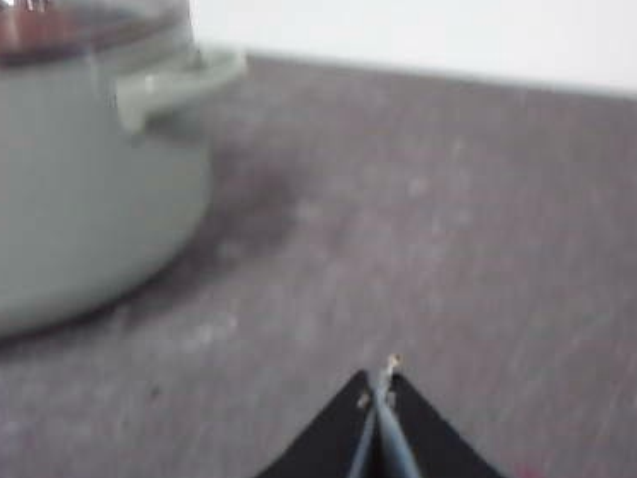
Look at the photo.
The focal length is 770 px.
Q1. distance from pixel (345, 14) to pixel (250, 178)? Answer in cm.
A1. The distance is about 32 centimetres.

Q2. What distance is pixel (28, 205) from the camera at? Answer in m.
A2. Depth: 0.32 metres.

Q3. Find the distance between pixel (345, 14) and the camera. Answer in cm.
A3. It's roughly 78 centimetres from the lens.

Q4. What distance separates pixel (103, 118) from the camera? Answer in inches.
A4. About 13 inches.

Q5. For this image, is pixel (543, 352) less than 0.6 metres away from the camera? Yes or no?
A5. Yes

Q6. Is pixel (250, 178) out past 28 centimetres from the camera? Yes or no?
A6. Yes

